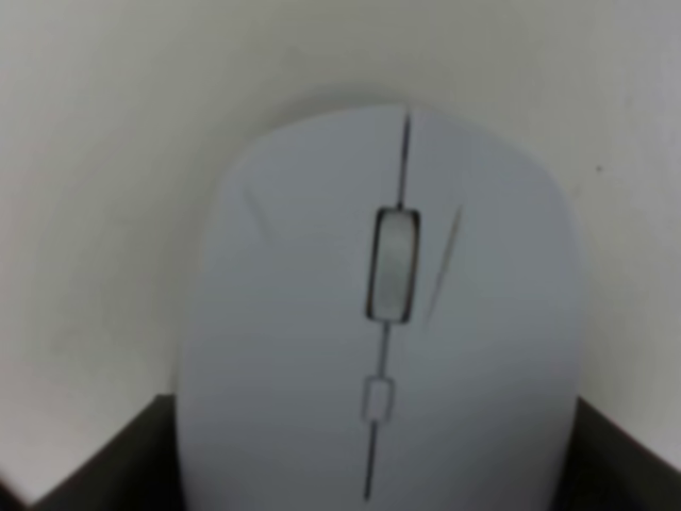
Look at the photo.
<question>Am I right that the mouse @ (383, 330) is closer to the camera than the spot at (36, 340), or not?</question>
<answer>Yes.</answer>
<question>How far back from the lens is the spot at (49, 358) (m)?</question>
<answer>0.126 meters.</answer>
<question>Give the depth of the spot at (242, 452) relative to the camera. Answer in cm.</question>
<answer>10.0 centimeters.</answer>
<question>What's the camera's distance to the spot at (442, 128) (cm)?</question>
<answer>9.9 centimeters.</answer>
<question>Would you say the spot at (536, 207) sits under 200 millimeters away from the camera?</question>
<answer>Yes.</answer>
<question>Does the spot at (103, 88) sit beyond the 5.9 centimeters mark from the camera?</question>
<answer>Yes.</answer>
